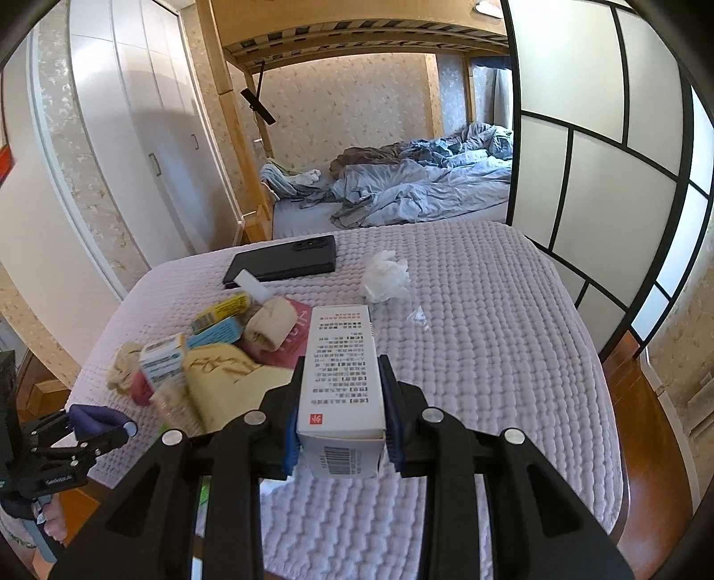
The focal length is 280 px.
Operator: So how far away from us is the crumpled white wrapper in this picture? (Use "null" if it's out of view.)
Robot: The camera is 27.2 cm from the crumpled white wrapper.
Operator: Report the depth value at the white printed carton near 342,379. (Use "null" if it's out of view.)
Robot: About 9.7 cm from the camera.
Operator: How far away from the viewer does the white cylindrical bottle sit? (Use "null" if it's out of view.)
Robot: null
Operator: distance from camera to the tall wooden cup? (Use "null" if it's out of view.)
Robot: null
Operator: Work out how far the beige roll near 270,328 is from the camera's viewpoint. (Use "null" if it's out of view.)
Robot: I'd estimate 23.1 cm.
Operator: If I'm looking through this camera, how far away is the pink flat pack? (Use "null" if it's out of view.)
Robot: The pink flat pack sits about 25.6 cm away.
